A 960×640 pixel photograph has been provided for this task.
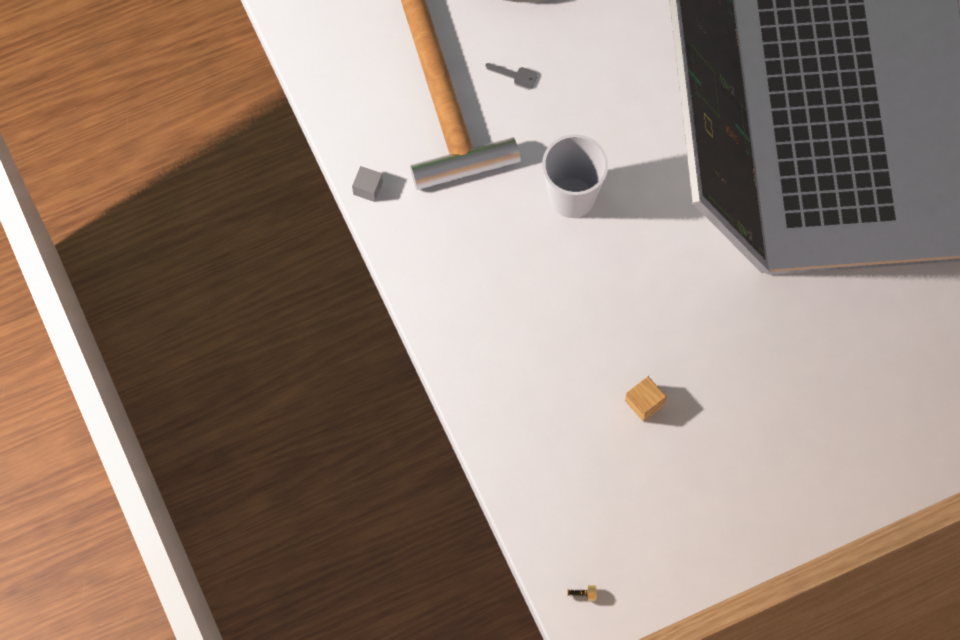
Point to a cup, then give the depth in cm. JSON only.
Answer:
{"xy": [574, 174], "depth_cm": 236.1}

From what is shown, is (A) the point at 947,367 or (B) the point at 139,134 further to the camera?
(B) the point at 139,134

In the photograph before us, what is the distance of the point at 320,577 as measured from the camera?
2.855m

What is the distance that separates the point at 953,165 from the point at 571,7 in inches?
16.90

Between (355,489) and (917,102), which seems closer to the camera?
(917,102)

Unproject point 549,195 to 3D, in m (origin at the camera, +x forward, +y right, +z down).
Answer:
(2.334, 0.070, -0.125)

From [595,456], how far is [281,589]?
2.318 ft

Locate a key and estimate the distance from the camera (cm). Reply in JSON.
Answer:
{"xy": [517, 76], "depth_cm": 240.7}

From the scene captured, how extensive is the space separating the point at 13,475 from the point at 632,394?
3.204 ft

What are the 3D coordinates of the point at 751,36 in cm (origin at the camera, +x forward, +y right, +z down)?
(241.3, 28.3, -29.5)

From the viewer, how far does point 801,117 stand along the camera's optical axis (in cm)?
238.1

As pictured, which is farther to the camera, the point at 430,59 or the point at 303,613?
the point at 303,613

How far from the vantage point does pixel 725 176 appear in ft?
7.344

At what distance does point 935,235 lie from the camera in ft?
7.670

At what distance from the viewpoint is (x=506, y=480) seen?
89.17 inches

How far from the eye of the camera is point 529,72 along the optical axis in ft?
7.903

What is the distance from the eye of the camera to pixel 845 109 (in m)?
2.384

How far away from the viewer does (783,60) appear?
2403 mm

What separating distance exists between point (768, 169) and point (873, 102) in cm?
13.4
